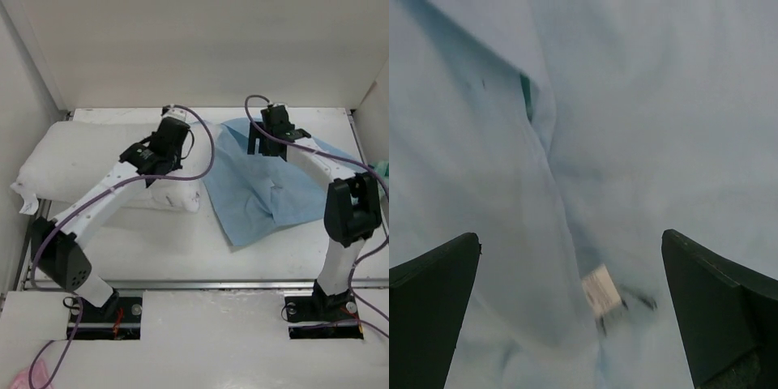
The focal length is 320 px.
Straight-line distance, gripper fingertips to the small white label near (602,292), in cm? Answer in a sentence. The small white label near (602,292) lies roughly 12.5 cm from the fingertips.
